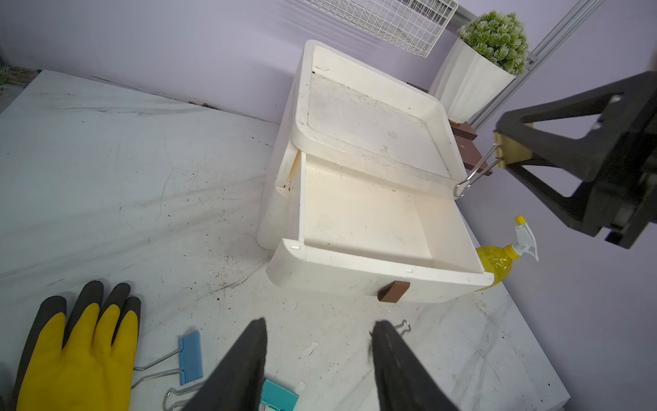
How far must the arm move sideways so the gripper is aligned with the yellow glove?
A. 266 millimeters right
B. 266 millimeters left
B
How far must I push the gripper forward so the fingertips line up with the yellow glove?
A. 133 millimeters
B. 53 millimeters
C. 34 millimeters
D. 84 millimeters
D
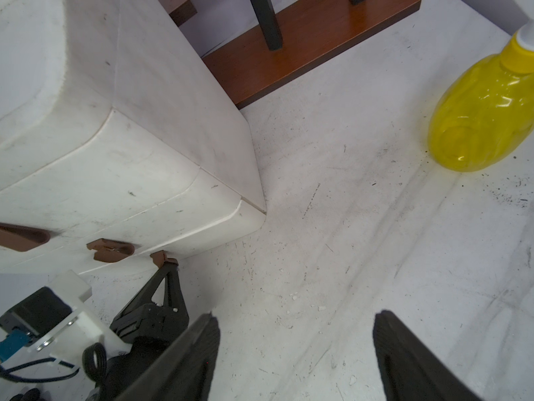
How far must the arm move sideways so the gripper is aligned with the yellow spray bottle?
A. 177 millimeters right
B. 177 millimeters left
A
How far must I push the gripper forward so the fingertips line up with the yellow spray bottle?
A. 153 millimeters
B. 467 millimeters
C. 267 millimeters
A
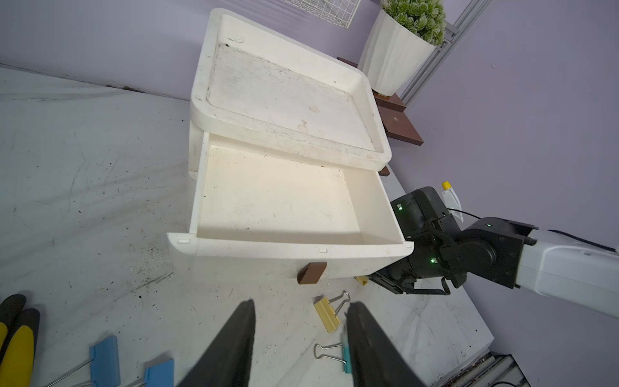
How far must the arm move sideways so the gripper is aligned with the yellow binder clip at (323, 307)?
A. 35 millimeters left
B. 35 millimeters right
B
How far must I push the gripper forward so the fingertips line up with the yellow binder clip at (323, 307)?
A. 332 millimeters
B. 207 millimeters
B
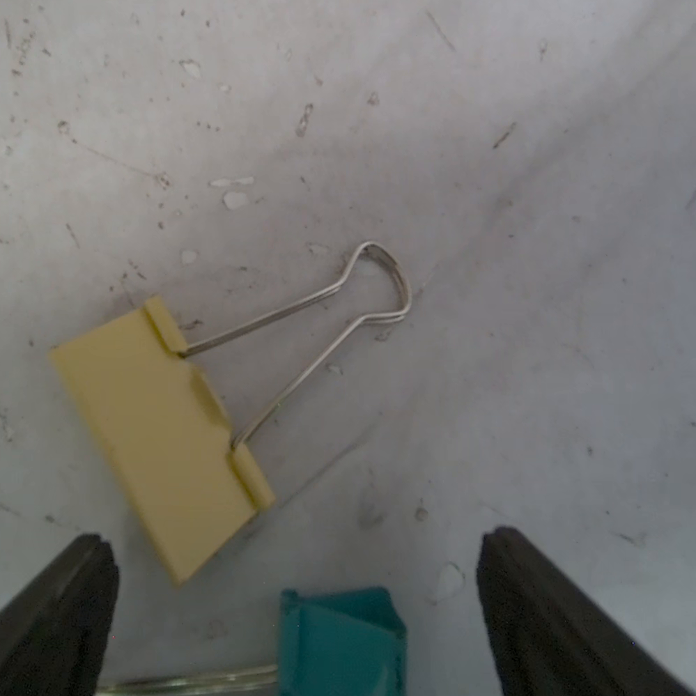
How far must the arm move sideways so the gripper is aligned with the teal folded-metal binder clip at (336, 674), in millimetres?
8 millimeters right
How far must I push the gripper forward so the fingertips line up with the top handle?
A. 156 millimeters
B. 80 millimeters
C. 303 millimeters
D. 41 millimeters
D
